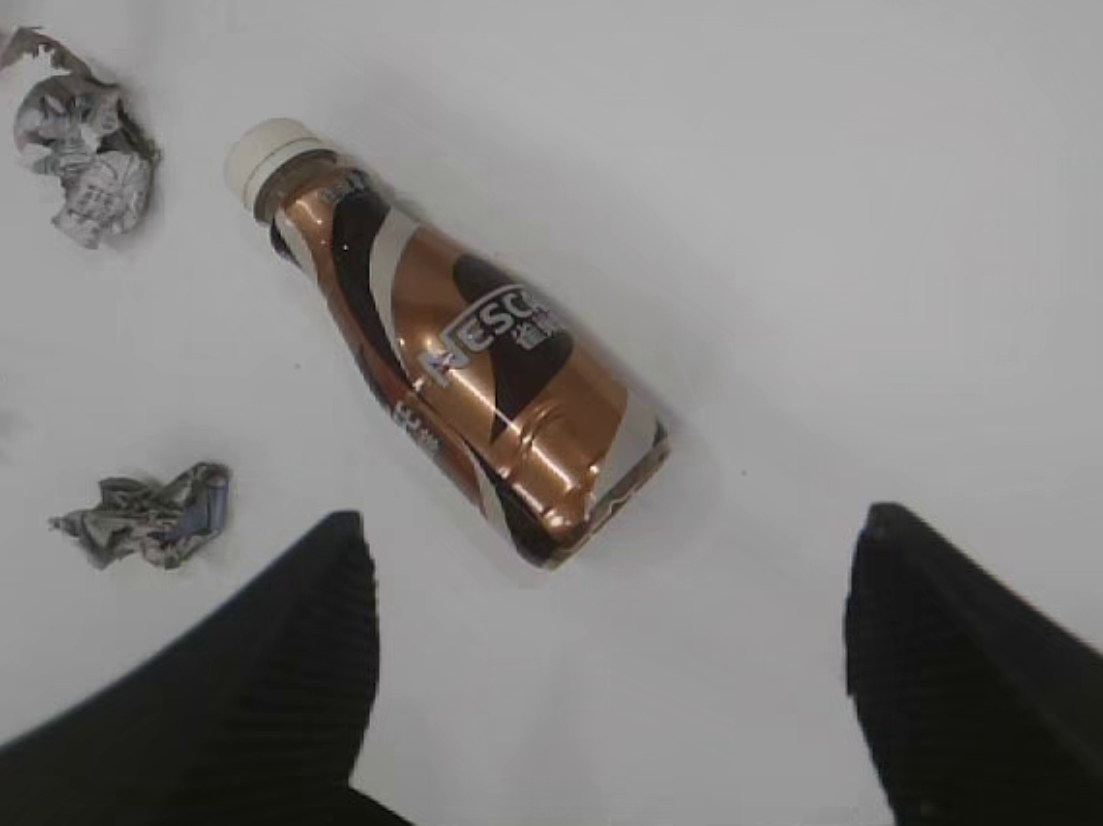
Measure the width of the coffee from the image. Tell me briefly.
Close to 5 cm.
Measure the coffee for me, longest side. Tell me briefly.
It measures roughly 16 cm.
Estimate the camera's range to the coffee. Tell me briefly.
Depth: 27 cm.
